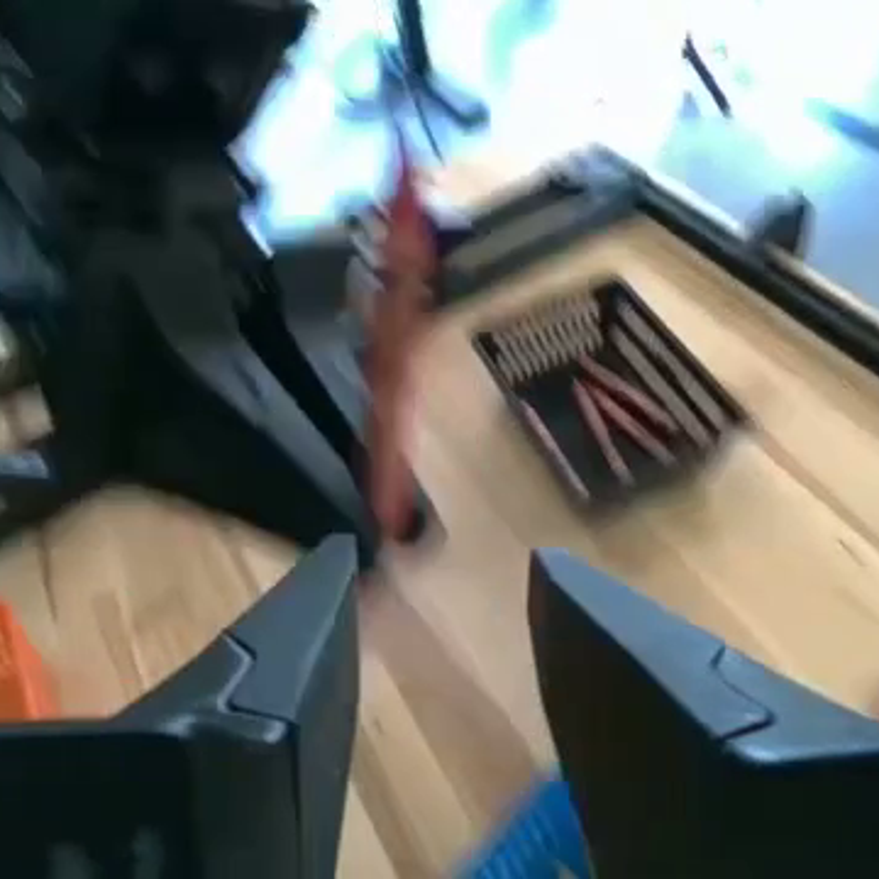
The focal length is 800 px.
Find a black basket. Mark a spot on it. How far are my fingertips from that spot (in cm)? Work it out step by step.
Where the fingertips would meet: at (463, 575), depth ≈ 10.9 cm
Black basket: at (643, 379), depth ≈ 52.8 cm
Ahead = object depth - fingertip depth = 52.8 - 10.9 = 41.9 cm
Right of the fingertips ≈ 16.1 cm
Down from the fingertips ≈ -5.9 cm
Distance = √(ahead² + right² + down²) = √(41.9² + 16.1² + (-5.9)²) = 45.3 cm
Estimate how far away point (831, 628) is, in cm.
41.2
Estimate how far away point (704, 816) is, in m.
0.06
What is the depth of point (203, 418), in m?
0.17
